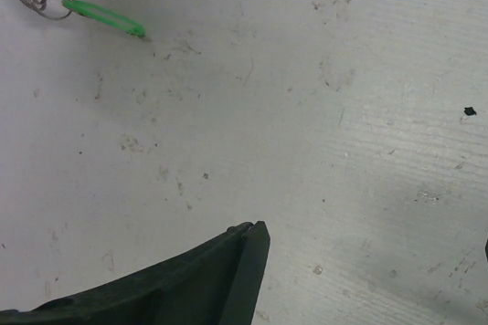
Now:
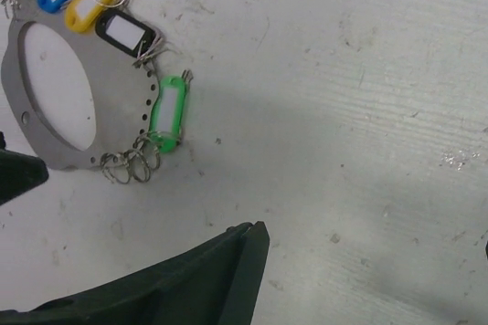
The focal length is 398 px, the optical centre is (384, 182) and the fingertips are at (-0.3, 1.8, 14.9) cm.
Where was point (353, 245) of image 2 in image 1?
[334, 276]
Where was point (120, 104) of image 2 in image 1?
[112, 140]
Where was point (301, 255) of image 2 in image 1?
[285, 286]
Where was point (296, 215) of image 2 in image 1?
[280, 248]
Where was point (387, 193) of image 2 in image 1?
[367, 226]
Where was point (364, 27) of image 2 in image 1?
[342, 68]
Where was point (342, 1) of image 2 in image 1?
[321, 43]
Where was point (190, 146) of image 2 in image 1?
[179, 180]
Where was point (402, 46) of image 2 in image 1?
[378, 86]
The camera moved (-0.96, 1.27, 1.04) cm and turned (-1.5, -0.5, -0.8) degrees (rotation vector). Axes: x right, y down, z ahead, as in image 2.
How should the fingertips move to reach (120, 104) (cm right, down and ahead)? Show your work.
In image 1: (112, 140)
Lens distortion: small
Without the rotation = (112, 140) rotated by (1.5, 0.5, 0.8) degrees = (117, 126)
Parallax in y = 126 - 104 = 22 px
Pixels from centre = 126 - 182 = -56 px
Depth = (focal length · move down - pixels from centre · move ahead) / parallax = (398 · 1.27 - (-56) · 1.04) / 22 = (505.46 - (-58.24)) / 22 = 563.7 / 22 = 25.6 cm
Right of the camera ≈ -17.2 cm
Down from the camera ≈ -5.1 cm
From the fingertips = (right, down, depth) - fingertips = (-17.2, -5.1, 25.6) - (-0.3, 1.8, 14.9) = (-16.9, -6.9, 10.7) cm
Would the fingertips close on that exact spot? no
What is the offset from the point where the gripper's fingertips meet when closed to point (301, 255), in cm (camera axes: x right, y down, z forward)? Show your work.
In image 1: (285, 286)
Lens distortion: small
Without the rotation = (285, 286) rotated by (1.5, 0.5, 0.8) degrees = (288, 273)
Parallax in y = 273 - 255 = 18 px
Pixels from centre = 273 - 182 = 91 px
Depth = (focal length · move down - pixels from centre · move ahead) / parallax = (398 · 1.27 - 91 · 1.04) / 18 = (505.46 - 94.64) / 18 = 410.82 / 18 = 22.8 cm
Right of the camera = (x - centre x) · depth / focal length = (301 - 384) · 22.8 / 398 = -4.8 cm
Down from the camera = (y - centre y) · depth / focal length = (255 - 182) · 22.8 / 398 = 4.2 cm
From the fingertips = (right, down, depth) - fingertips = (-4.8, 4.2, 22.8) - (-0.3, 1.8, 14.9) = (-4.5, 2.4, 7.9) cm
Would the fingertips close on that exact spot? no
